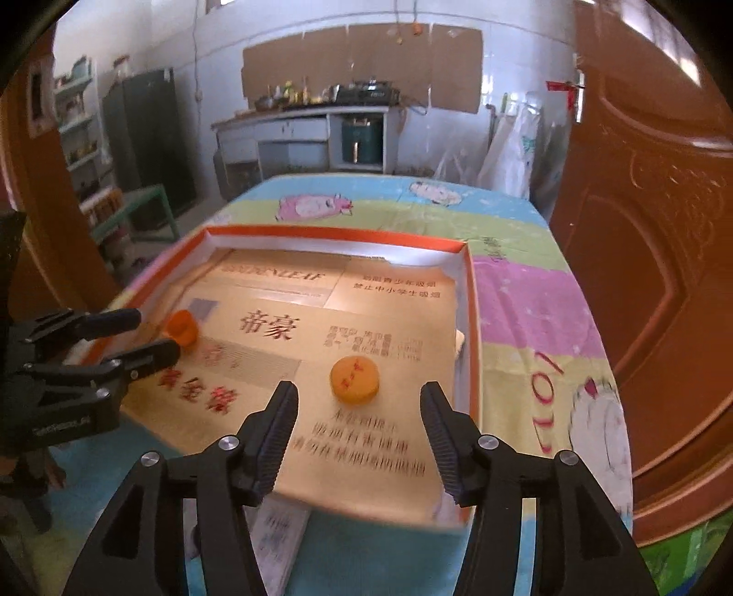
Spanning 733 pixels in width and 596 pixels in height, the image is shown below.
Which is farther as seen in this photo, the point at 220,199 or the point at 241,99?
the point at 220,199

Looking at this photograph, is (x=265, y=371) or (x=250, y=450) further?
(x=265, y=371)

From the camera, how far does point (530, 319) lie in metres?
0.22

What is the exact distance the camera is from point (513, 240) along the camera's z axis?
0.32 metres

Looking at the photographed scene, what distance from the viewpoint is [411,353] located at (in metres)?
0.19

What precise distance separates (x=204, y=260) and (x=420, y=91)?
1.86m

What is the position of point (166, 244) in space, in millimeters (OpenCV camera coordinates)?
(-1282, -456, 1498)

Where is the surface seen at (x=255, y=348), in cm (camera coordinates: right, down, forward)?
(-7.7, 2.5, 19.6)

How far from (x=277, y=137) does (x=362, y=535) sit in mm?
1821

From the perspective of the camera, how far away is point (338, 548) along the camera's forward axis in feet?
0.34

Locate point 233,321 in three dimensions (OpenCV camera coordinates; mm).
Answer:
(-105, 6, 215)

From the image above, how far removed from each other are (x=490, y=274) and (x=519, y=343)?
9.0 centimetres

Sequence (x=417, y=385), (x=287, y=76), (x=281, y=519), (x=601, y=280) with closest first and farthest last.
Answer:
(x=281, y=519), (x=417, y=385), (x=601, y=280), (x=287, y=76)

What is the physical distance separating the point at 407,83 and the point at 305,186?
1.62 metres

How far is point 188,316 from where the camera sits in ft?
0.66

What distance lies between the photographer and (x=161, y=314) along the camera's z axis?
0.735ft

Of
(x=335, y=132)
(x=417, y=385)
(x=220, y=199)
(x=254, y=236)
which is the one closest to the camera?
(x=417, y=385)

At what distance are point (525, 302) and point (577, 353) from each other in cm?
7.0

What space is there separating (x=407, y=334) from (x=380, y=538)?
0.14 metres

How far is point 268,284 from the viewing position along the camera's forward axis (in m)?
0.25

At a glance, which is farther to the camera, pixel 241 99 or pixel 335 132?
pixel 241 99

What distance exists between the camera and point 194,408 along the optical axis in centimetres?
16.2

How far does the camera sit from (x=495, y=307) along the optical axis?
8.95 inches
